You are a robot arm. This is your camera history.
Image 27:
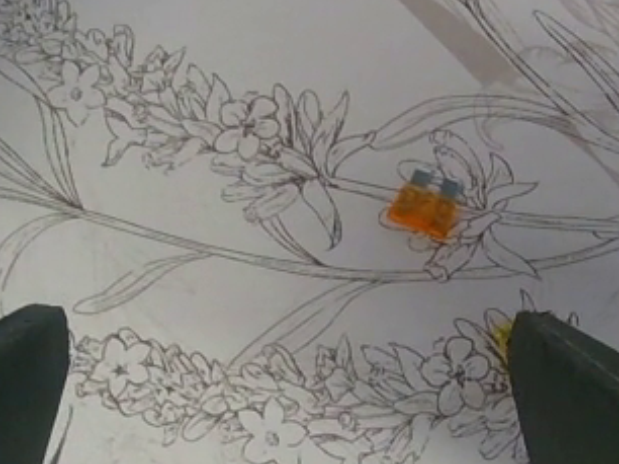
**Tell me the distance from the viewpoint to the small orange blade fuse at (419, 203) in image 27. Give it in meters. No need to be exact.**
0.24 m from the camera.

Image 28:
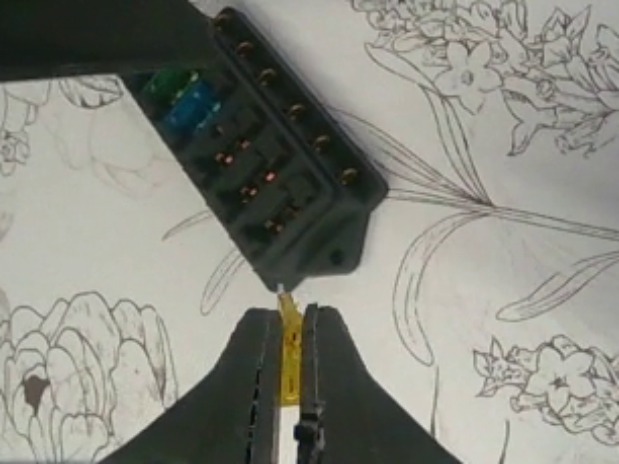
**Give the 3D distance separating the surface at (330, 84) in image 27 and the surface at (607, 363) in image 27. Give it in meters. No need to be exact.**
My estimate is 0.16 m.

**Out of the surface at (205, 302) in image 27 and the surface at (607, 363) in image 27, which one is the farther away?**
Looks like the surface at (205, 302) in image 27.

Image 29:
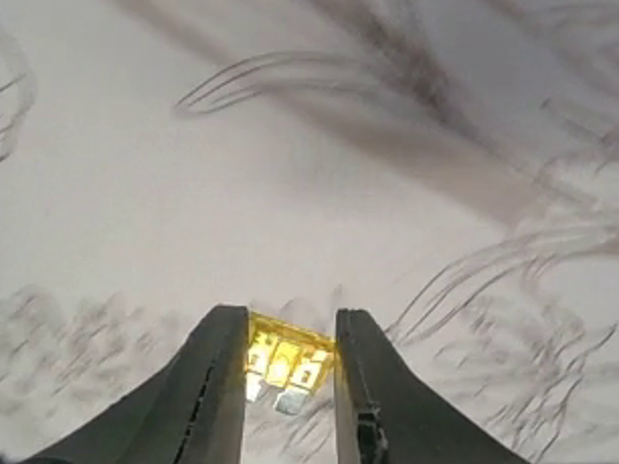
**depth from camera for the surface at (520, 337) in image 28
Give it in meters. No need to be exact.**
About 0.23 m.

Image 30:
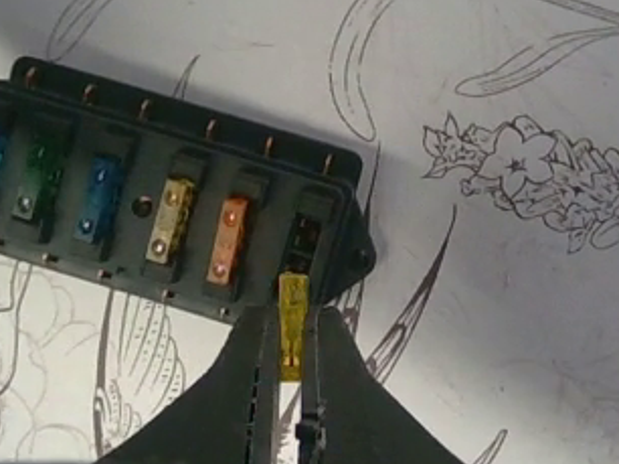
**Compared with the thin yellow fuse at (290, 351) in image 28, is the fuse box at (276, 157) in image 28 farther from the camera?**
yes

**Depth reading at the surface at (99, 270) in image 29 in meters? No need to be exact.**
Maybe 0.20 m.

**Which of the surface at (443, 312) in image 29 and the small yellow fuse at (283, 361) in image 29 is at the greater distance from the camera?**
The surface at (443, 312) in image 29 is farther.

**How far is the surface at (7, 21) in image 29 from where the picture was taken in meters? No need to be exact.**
Roughly 0.18 m from the viewpoint.

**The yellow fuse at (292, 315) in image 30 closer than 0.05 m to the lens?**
no

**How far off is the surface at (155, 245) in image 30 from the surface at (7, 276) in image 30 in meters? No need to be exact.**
roughly 0.06 m

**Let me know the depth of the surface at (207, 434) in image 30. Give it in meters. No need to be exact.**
Roughly 0.09 m from the viewpoint.

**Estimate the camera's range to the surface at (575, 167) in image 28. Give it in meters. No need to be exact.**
Its depth is about 0.23 m.

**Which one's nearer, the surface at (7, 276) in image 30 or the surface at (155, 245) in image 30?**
The surface at (155, 245) in image 30, by the look of it.

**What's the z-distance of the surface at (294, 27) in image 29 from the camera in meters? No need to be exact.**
Depth: 0.18 m.

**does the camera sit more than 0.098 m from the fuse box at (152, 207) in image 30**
yes

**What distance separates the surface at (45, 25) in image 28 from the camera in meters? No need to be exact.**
0.19 m or so.

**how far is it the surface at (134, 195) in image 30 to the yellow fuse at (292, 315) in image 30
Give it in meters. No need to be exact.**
roughly 0.07 m

